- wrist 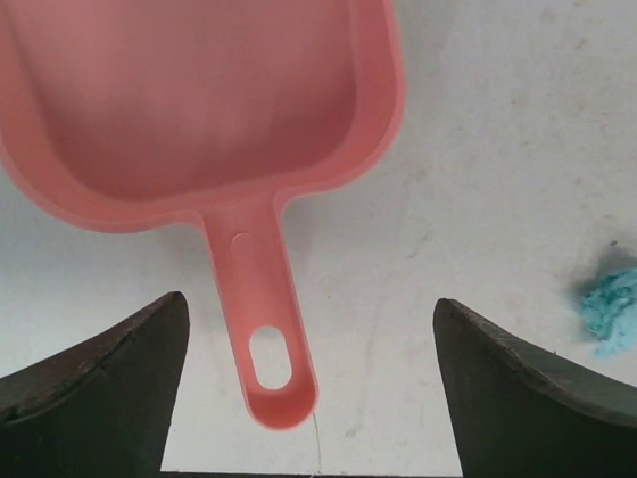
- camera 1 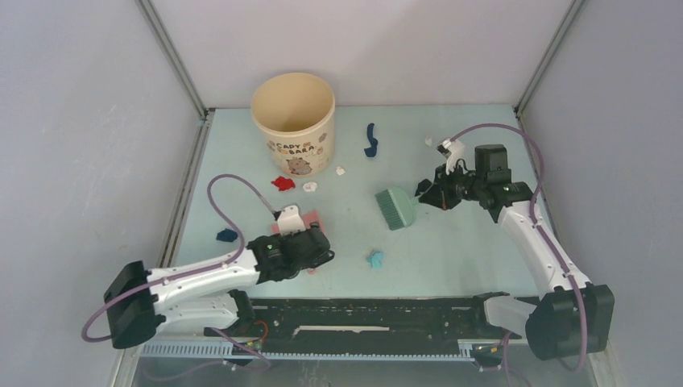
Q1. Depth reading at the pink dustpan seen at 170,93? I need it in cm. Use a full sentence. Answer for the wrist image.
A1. The image puts the pink dustpan seen at 170,93 at a depth of 18.6 centimeters.

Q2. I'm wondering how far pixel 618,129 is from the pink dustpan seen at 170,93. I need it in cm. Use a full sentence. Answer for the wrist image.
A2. The pink dustpan seen at 170,93 and pixel 618,129 sit about 20.8 centimeters from each other.

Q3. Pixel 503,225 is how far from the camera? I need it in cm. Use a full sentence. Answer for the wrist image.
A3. Pixel 503,225 sits 23.1 centimeters from the camera.

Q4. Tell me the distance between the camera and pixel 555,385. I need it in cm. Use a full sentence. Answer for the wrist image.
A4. The depth of pixel 555,385 is 8.4 centimeters.

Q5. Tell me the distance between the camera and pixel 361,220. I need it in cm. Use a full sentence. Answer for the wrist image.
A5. In camera coordinates, pixel 361,220 has a depth of 21.3 centimeters.

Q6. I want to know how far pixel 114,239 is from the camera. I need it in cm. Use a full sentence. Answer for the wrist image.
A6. In camera coordinates, pixel 114,239 has a depth of 18.9 centimeters.

